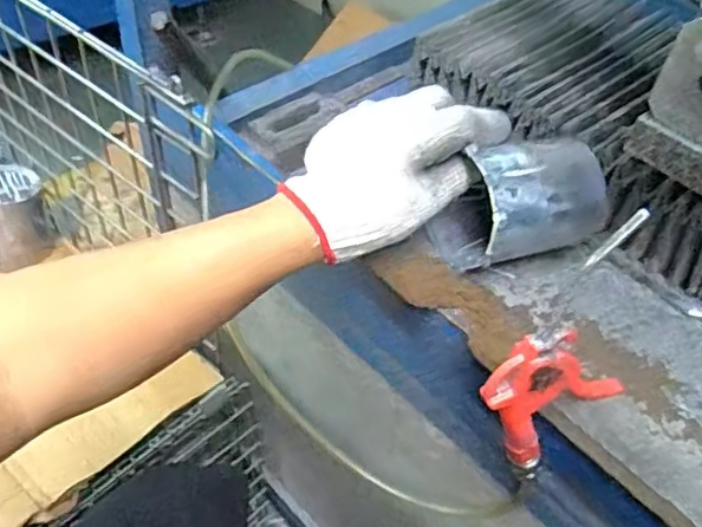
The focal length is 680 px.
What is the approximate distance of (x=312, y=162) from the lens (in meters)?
0.51

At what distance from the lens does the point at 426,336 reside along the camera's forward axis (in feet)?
1.78

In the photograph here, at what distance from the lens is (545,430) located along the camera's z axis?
46.5 cm

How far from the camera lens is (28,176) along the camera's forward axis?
891mm

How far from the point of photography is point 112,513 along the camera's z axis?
0.66 metres

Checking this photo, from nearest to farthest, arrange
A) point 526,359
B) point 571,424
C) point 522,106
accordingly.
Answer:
point 526,359 < point 571,424 < point 522,106

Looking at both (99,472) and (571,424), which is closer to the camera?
(571,424)

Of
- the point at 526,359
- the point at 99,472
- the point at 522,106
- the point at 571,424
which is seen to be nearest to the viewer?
the point at 526,359

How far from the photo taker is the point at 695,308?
54.0 centimetres

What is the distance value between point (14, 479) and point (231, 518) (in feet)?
0.75

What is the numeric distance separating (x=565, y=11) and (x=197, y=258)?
18.53 inches

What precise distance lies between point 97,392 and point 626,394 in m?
0.35

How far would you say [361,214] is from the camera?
1.551 feet

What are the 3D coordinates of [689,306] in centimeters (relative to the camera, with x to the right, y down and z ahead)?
(27.1, 3.5, 54.1)

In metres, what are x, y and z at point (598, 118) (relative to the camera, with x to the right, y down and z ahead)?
(0.210, -0.123, 0.574)

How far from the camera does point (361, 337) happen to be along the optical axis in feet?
2.03

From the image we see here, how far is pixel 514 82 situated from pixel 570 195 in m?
0.15

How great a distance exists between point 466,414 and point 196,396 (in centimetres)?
37.4

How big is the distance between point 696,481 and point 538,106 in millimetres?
319

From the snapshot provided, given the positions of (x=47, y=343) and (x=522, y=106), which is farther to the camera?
(x=522, y=106)

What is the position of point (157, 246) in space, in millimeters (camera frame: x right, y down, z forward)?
(-128, -11, 447)

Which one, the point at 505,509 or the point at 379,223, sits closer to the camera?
the point at 379,223

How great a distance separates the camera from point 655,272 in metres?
0.56
